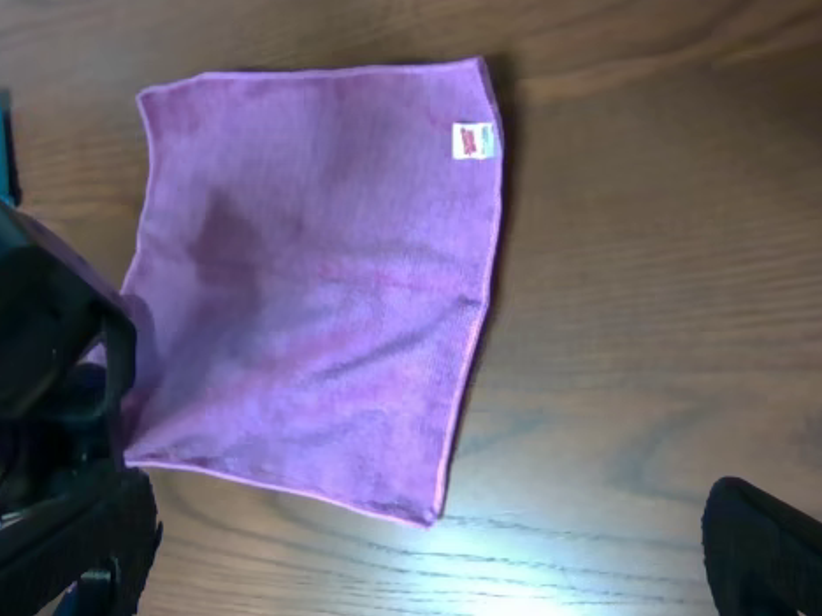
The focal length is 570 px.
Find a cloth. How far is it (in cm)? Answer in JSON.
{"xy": [308, 285], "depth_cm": 39.2}
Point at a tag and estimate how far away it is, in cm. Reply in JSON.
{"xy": [475, 136], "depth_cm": 34.9}
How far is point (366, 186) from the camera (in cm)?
37.9
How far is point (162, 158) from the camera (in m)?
0.456
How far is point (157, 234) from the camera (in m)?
0.451
